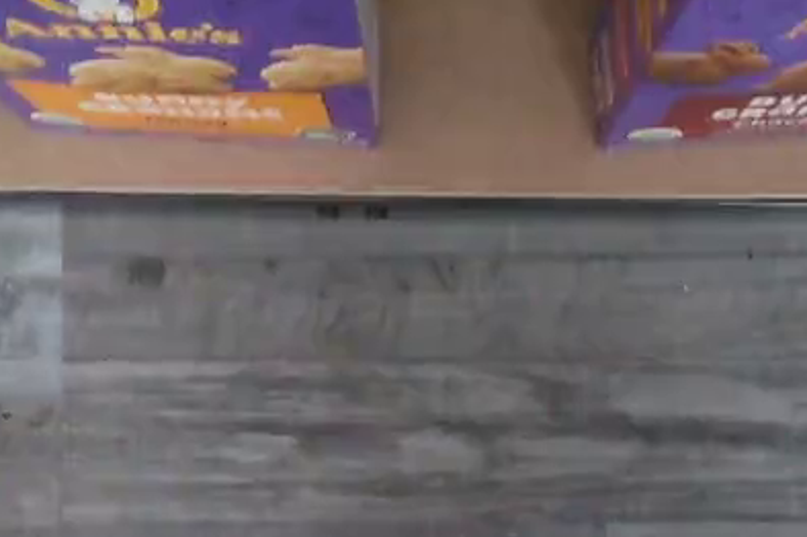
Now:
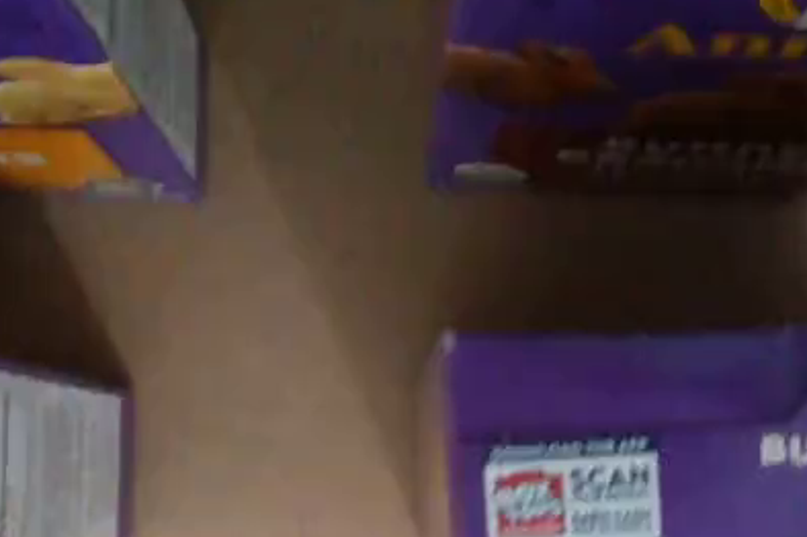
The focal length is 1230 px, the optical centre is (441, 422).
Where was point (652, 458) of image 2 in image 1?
out of view
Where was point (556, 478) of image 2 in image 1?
out of view
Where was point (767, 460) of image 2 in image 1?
out of view
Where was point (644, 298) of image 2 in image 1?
out of view
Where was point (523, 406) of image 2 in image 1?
out of view
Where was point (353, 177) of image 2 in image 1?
out of view
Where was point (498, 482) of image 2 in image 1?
out of view
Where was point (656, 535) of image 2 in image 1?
out of view
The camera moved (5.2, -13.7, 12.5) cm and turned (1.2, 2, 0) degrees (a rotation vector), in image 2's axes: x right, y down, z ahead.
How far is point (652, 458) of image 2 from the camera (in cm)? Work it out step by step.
Match in image 1: out of view, so can't triangulate
Depth ≈ 17.5 cm
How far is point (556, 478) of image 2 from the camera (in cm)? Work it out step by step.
Match in image 1: out of view, so can't triangulate
Depth ≈ 17.5 cm
